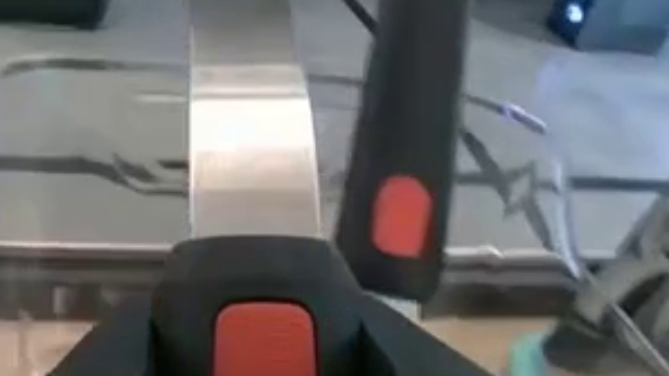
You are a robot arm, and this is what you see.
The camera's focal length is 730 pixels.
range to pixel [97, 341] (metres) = 0.084
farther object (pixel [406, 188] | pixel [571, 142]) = pixel [571, 142]
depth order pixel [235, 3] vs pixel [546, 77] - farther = pixel [546, 77]
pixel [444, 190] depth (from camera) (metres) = 0.183
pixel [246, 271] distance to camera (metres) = 0.086
